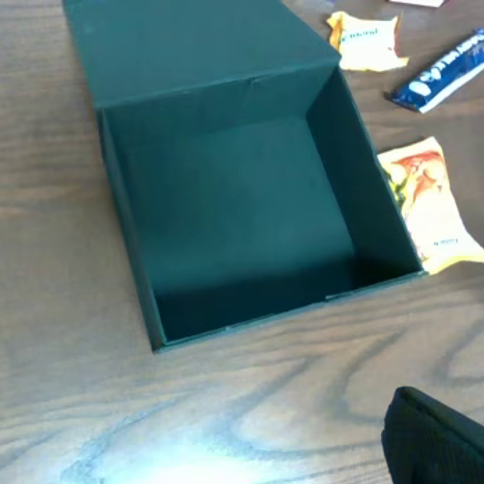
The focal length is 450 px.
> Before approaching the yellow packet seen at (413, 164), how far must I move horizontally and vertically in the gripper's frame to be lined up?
0.216 m right, then 0.037 m down
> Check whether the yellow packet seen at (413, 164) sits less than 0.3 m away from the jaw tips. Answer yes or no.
no
